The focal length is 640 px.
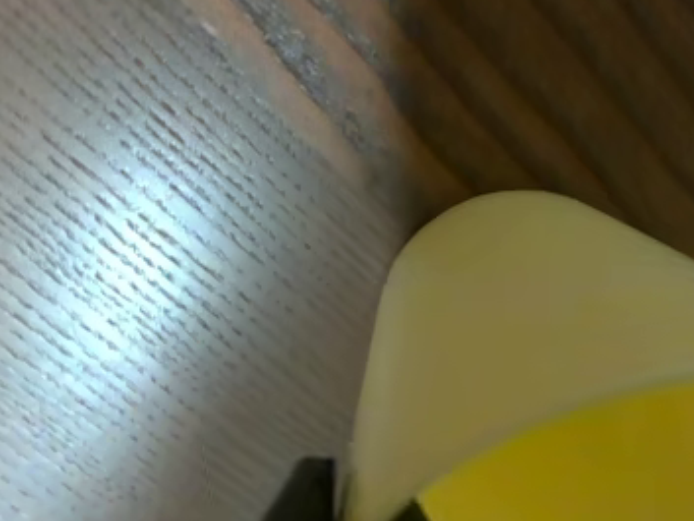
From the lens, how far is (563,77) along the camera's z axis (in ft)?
0.420

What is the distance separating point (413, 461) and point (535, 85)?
85 millimetres

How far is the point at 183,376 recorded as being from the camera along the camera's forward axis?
0.158 meters

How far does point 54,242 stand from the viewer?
0.473ft

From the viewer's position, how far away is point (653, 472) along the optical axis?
0.133m

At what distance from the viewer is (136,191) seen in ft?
0.456

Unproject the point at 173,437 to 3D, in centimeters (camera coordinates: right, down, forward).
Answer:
(-4.6, 4.6, 16.6)

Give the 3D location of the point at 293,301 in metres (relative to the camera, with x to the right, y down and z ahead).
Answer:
(-0.013, 0.010, 0.149)

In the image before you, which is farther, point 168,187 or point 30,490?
point 30,490

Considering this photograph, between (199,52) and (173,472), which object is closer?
(199,52)

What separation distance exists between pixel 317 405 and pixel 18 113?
96 millimetres

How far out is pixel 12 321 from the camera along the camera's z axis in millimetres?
152

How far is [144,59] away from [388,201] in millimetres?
58

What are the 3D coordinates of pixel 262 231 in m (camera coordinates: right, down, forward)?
(-0.019, -0.007, 0.142)

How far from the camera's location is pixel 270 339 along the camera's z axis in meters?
0.154

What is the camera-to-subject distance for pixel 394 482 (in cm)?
7.6

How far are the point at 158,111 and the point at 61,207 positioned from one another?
0.105 ft

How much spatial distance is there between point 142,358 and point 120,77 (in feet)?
0.221

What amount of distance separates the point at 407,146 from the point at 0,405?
0.123 meters

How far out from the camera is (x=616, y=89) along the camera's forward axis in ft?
0.422

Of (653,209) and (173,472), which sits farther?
(173,472)
